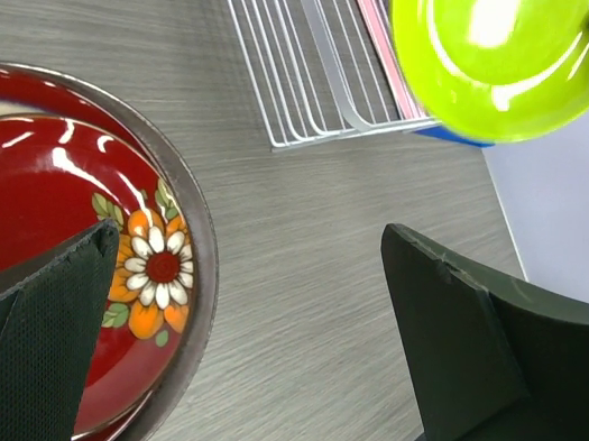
Is the horizontal gap from the patterned dark red plate at (7, 186) to the left edge bigger than half the image width?

no

If the patterned dark red plate at (7, 186) were pushed directly away from the centre of the photo, which way would it move in the image, right or left?

left

